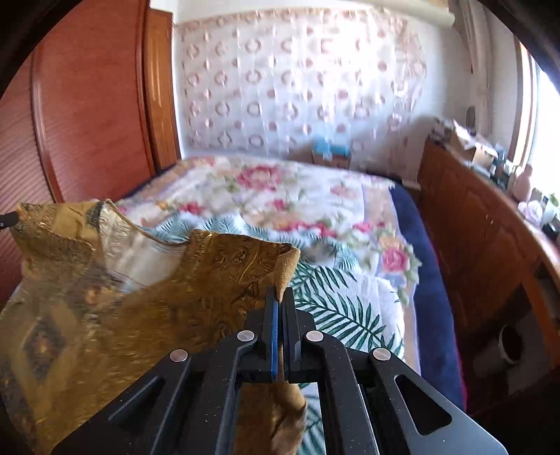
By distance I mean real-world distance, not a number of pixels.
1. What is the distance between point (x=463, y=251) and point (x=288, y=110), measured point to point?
1.7 m or so.
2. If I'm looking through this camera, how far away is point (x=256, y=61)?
Maybe 1.4 m.
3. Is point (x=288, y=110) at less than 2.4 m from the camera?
Yep.
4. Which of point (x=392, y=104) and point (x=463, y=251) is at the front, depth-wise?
Looks like point (x=463, y=251).
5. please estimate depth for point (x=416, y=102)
1.3 m or so.
